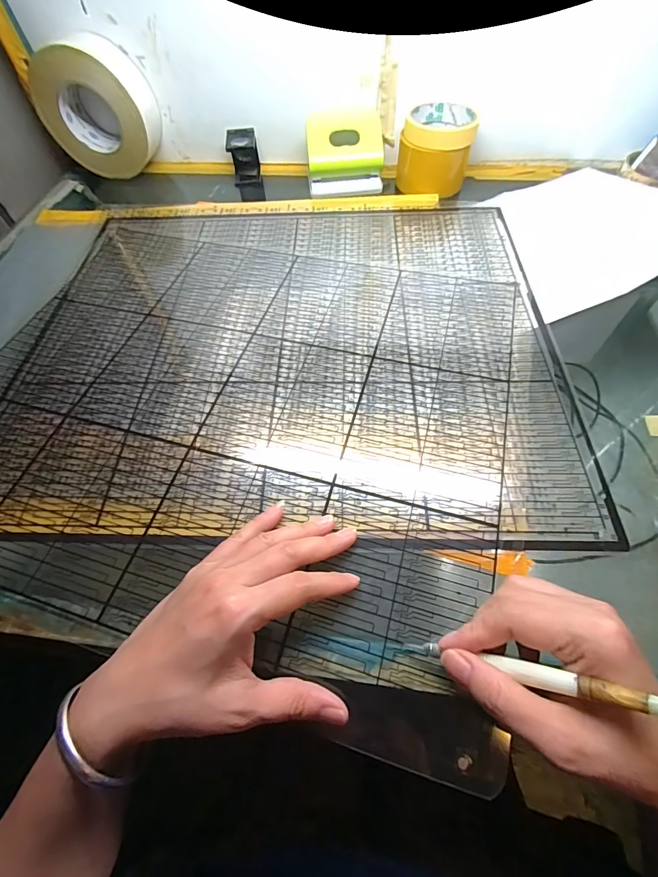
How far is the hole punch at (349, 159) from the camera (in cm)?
49.9
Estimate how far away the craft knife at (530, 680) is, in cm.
18.5
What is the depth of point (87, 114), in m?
0.491
